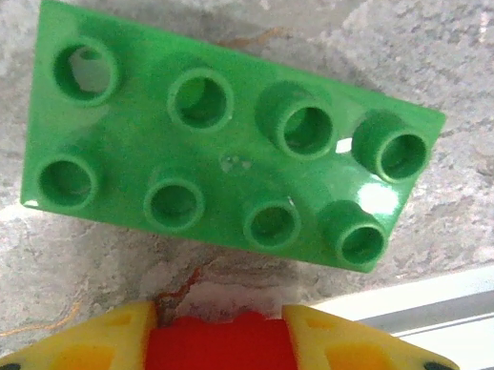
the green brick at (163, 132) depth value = 5.6 centimetres
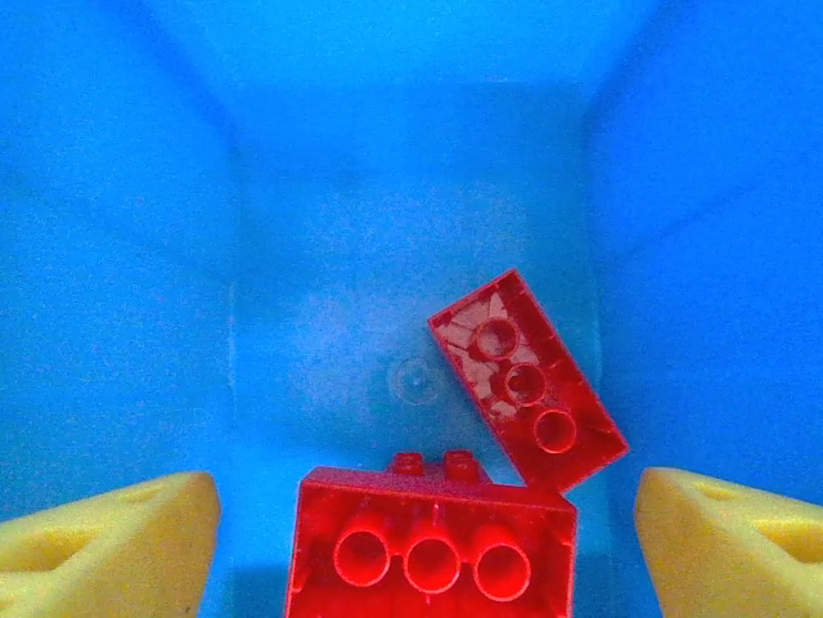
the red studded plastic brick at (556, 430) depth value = 14.9 centimetres
